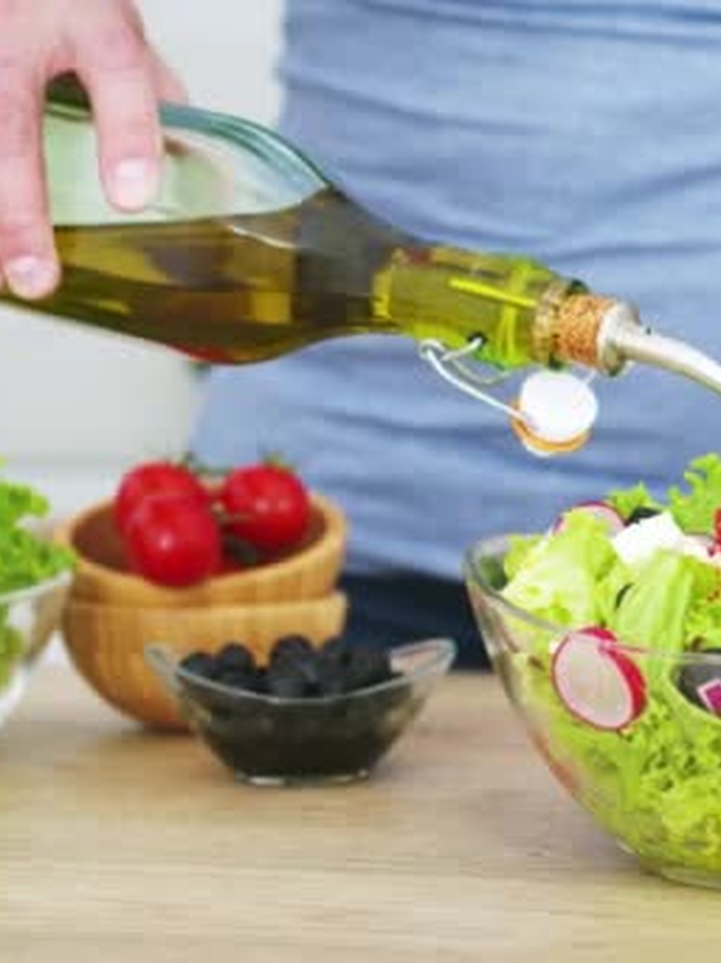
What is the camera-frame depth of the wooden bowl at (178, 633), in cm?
150.6
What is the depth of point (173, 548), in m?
1.511
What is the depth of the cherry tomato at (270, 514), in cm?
156.3
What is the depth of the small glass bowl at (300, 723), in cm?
139.3
